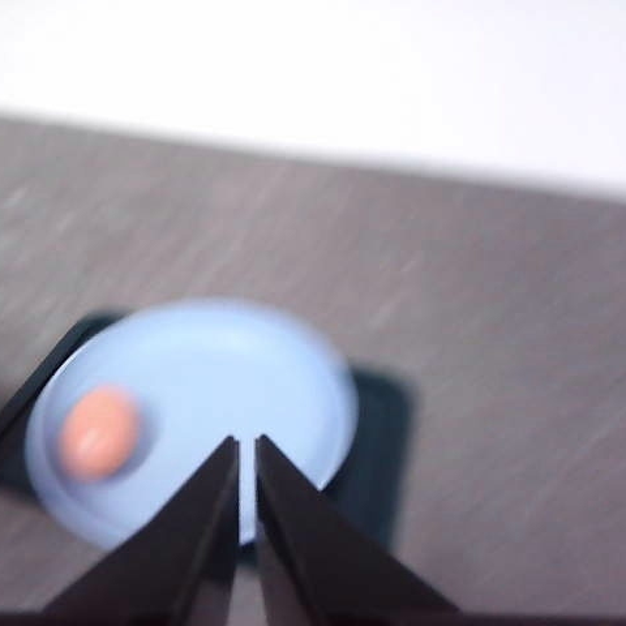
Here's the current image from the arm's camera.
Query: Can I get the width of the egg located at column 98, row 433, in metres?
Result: About 0.045 m across.
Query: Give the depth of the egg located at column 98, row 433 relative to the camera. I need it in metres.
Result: That's 0.340 m.
